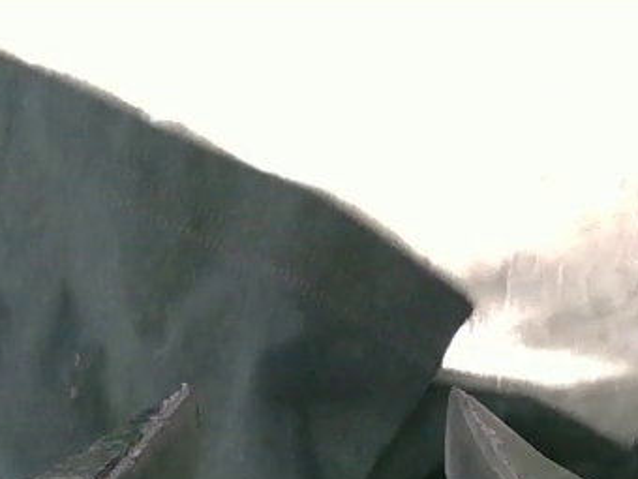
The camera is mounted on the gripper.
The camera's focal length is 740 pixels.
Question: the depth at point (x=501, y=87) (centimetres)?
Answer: around 15.0 cm

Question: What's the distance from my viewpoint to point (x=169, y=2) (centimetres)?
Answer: around 17.2 cm

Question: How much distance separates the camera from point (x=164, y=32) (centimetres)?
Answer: around 17.4 cm

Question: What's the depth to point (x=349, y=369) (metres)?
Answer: around 0.166 m

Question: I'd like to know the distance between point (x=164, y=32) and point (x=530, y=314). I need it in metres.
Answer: around 0.104 m

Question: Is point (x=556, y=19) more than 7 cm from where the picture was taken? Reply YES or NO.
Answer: YES

